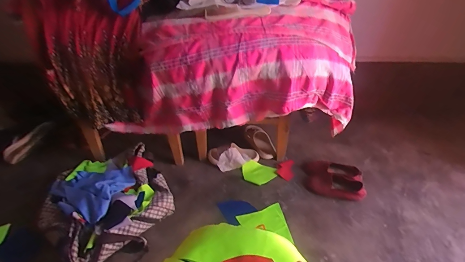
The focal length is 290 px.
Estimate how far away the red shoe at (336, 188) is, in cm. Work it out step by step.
Opposite edges: (306, 181), (366, 191)
Real size parallel to the image plane ≈ 25.3 cm
Size in pixels = √((366 - 306)² + (191 - 181)²) = 61 px
Depth = focal length × real size / size in pixels = 290 × 25.3 / 61 = 120.3 cm
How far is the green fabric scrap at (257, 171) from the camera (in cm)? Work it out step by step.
Opposite edges: (242, 164), (276, 177)
Real size parallel to the image plane ≈ 15.9 cm
Size in pixels = √((276 - 242)² + (177 - 164)²) = 36 px
Depth = focal length × real size / size in pixels = 290 × 15.9 / 36 = 128.1 cm
